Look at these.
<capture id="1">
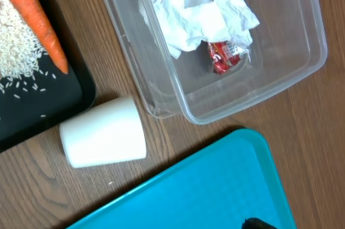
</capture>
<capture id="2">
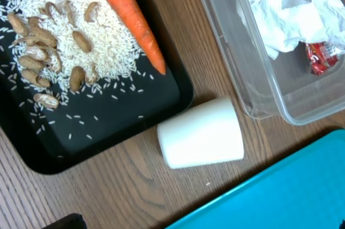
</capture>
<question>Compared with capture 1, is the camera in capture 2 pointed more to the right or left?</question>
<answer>left</answer>
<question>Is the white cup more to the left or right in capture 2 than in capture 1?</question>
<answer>right</answer>
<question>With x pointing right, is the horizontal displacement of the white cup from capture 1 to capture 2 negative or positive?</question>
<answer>positive</answer>
